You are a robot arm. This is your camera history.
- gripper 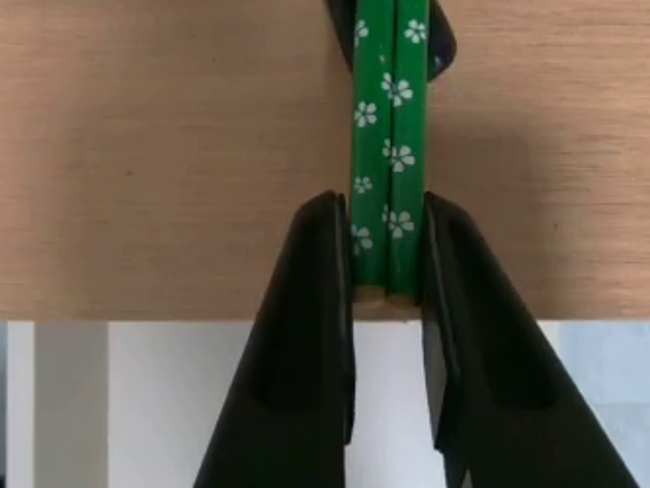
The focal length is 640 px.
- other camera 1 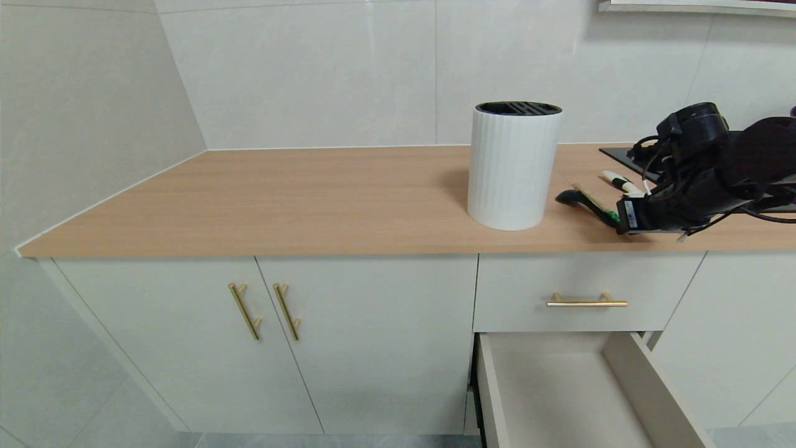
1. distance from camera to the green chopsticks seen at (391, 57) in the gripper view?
12.1 cm
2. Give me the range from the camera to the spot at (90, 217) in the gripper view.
13.2 cm
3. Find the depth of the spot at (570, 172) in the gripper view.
13.1 cm
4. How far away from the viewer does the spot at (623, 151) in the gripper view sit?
13.1 cm
